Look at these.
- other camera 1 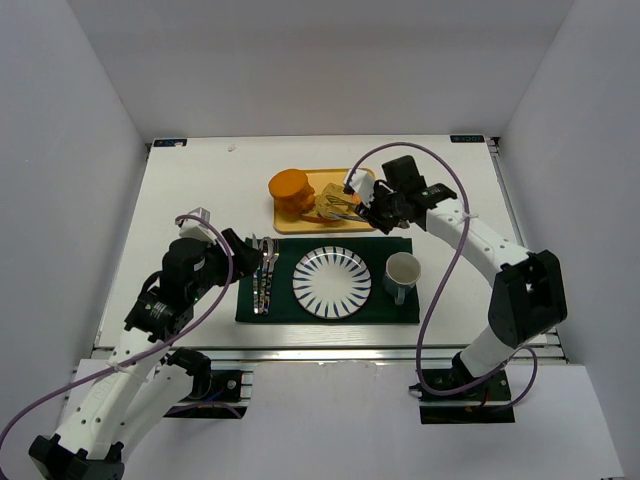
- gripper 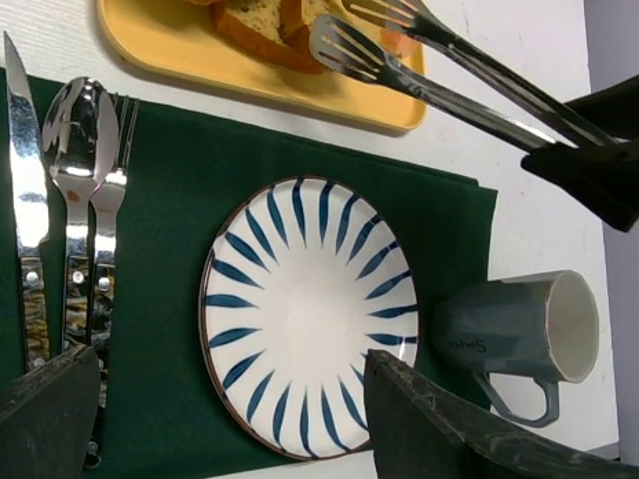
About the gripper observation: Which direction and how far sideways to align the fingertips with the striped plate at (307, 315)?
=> right: 4.7 centimetres
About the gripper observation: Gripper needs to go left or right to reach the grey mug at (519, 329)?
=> right
